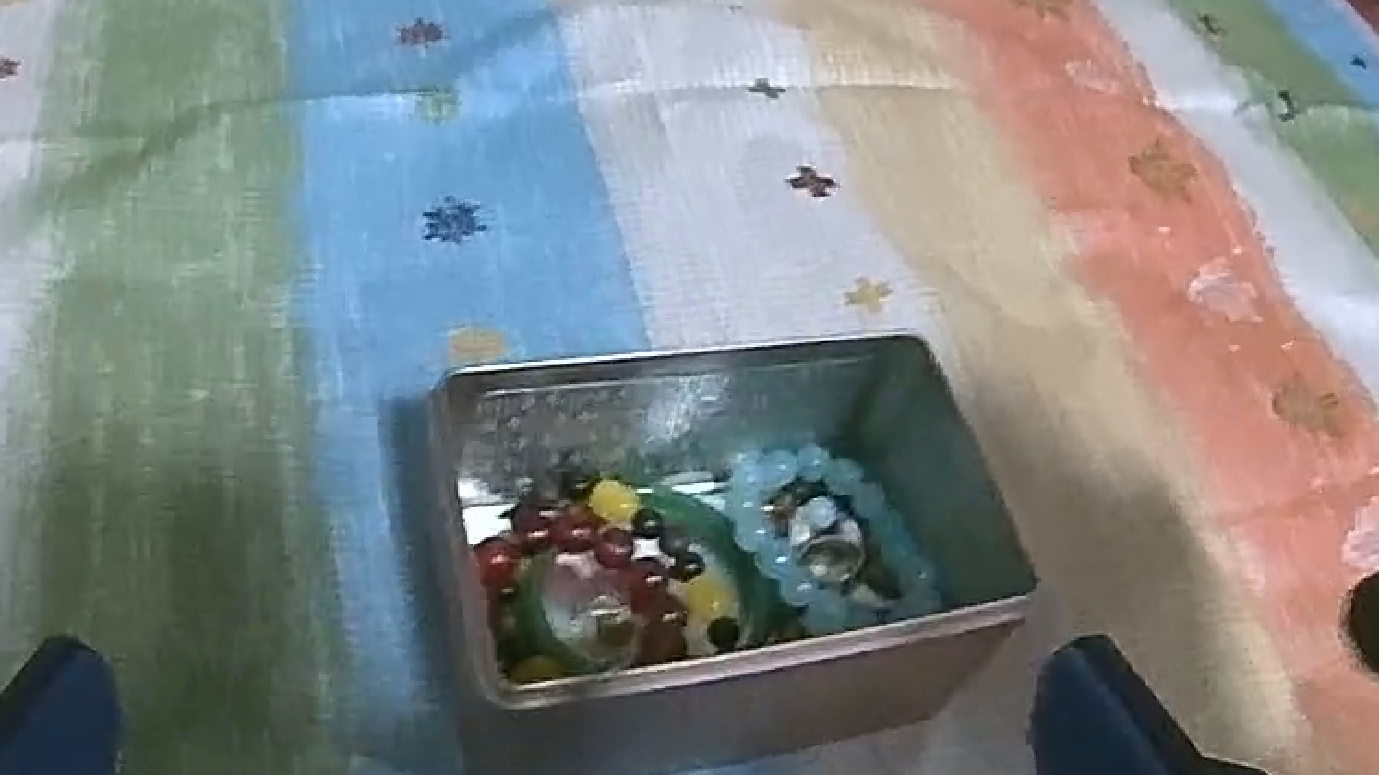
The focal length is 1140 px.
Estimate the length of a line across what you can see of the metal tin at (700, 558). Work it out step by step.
Real size ≈ 11.1 cm
Edge pixels: (684, 353), (718, 765)
Apparent size = √((718 - 684)² + (765 - 353)²) = 413 px
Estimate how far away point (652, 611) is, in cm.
31.6
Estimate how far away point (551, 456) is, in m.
0.33
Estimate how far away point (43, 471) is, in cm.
32.0
